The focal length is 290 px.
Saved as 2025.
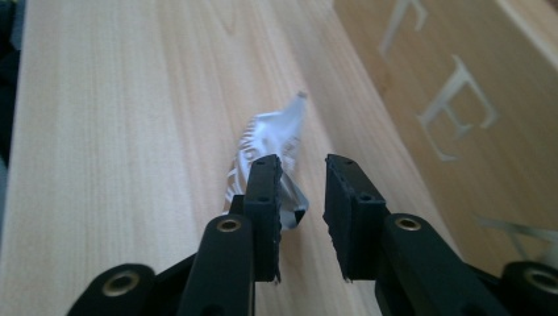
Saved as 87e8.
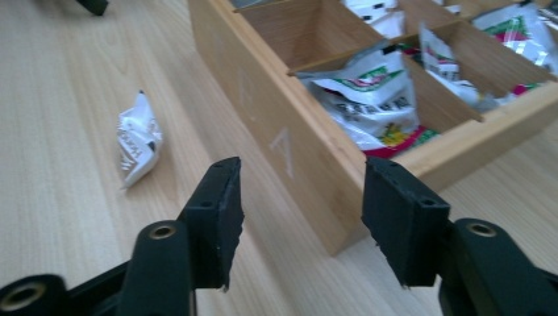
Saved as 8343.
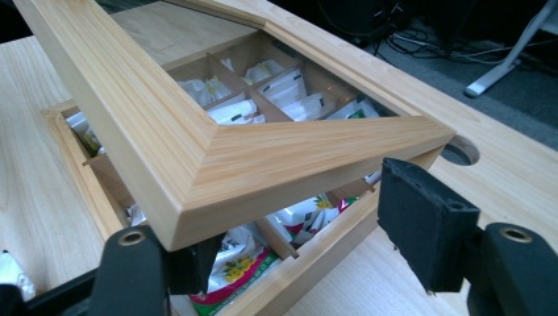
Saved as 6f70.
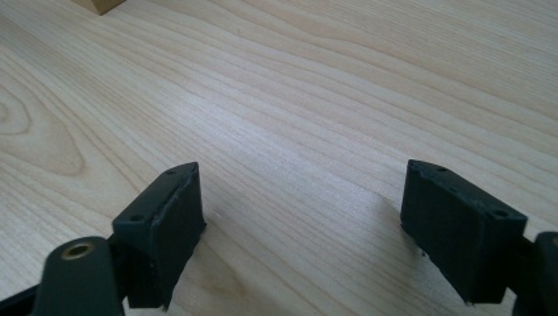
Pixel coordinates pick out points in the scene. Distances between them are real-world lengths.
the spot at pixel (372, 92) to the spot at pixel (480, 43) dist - 3 inches.
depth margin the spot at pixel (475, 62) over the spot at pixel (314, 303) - 2 inches.
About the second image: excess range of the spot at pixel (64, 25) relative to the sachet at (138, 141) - 4 inches.
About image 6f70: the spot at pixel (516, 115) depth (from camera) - 5 inches.
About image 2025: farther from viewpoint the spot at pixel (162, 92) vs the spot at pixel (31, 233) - The spot at pixel (162, 92).
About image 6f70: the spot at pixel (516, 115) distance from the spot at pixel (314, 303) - 5 inches.
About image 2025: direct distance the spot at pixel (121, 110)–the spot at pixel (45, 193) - 2 inches.
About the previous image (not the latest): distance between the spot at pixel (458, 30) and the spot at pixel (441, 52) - 11 inches.
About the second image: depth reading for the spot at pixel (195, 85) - 10 inches.
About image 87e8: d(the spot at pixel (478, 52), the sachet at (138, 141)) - 9 inches.
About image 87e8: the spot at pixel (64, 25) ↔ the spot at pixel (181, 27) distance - 5 inches.
